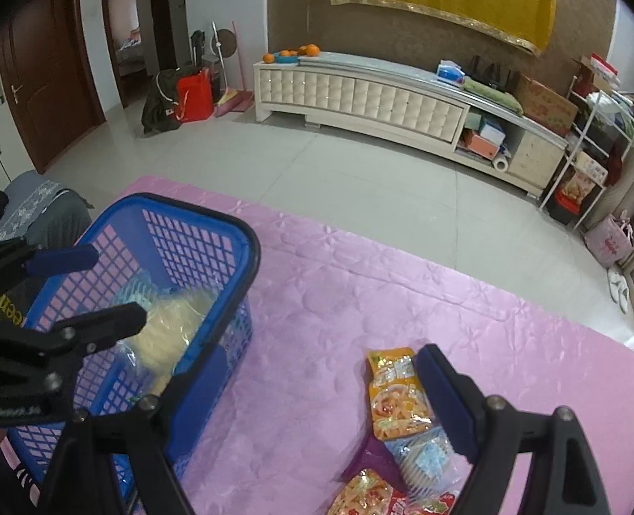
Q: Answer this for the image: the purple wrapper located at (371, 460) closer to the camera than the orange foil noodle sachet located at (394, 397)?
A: Yes
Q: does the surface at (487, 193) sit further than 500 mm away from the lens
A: Yes
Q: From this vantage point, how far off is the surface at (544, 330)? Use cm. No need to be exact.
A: About 26 cm
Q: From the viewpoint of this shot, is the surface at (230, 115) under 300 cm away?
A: Yes
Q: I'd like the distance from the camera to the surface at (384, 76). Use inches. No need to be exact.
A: About 40 in
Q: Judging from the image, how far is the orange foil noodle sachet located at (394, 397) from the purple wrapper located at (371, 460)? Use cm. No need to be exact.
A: About 6 cm
